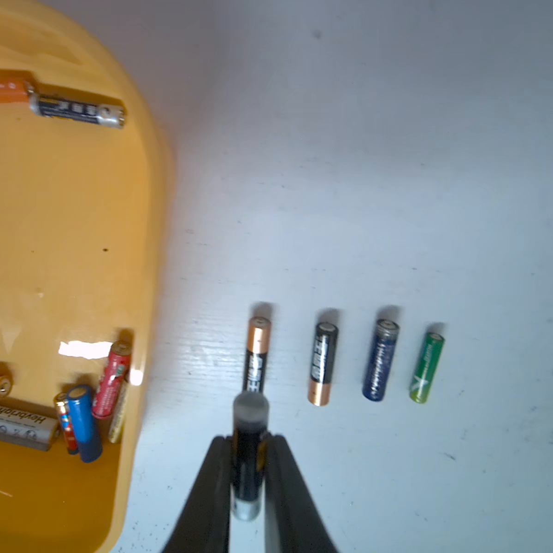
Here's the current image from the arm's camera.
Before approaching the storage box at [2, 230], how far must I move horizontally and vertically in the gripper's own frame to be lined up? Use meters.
It's 0.137 meters left and 0.031 meters up in the gripper's frame.

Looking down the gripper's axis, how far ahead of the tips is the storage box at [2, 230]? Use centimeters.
Still 10.3 centimeters.

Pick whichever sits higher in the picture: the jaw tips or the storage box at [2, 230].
The storage box at [2, 230] is higher in the picture.

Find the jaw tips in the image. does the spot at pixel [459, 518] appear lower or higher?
In the image, the spot at pixel [459, 518] appears lower than the jaw tips.

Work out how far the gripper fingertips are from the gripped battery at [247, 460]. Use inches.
0.4 inches from the fingertips.

